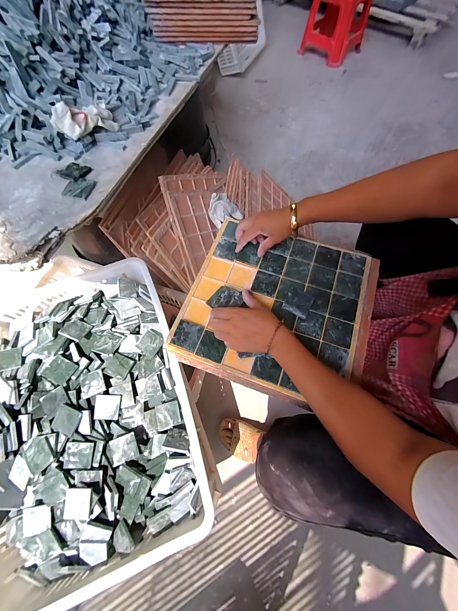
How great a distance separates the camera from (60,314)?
555mm

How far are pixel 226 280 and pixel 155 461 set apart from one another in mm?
378

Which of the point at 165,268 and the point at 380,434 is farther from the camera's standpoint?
the point at 165,268

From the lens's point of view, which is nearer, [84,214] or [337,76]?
[84,214]

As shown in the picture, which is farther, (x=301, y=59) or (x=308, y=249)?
(x=301, y=59)

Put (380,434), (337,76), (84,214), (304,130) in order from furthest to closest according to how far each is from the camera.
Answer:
(337,76) → (304,130) → (84,214) → (380,434)

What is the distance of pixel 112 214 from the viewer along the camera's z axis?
55.3 cm

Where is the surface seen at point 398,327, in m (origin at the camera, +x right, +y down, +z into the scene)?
(0.334, 0.043, 0.465)

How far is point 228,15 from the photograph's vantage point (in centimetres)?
60.9

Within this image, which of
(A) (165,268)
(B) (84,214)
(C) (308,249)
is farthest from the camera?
(A) (165,268)

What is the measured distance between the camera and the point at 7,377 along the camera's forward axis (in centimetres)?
50.0

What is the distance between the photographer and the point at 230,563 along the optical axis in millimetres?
511

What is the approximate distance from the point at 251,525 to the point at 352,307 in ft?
1.824

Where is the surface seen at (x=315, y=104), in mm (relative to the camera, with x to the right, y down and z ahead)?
(463, -1070, 1260)

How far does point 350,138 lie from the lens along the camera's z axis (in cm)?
113.8

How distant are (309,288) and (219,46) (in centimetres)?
73.7

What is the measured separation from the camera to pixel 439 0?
1.522 meters

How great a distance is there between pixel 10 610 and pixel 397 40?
2.868 meters

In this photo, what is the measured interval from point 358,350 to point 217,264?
0.313m

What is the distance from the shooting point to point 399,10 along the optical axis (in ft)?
4.800

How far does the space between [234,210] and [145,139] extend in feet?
0.901

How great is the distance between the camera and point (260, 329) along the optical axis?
14.80 inches

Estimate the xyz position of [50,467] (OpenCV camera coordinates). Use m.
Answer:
(-0.325, 0.296, 0.432)
